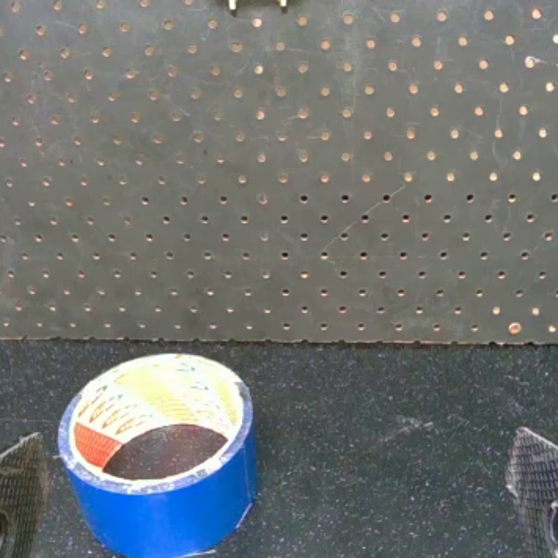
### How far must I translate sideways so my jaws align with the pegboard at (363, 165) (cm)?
right 4.8 cm

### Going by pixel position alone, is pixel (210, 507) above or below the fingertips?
below

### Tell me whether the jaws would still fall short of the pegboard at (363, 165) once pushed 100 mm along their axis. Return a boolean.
true

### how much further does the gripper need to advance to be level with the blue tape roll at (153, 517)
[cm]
7.0 cm

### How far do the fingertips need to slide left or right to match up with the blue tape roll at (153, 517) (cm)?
left 5.5 cm

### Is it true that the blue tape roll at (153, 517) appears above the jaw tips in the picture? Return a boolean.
false

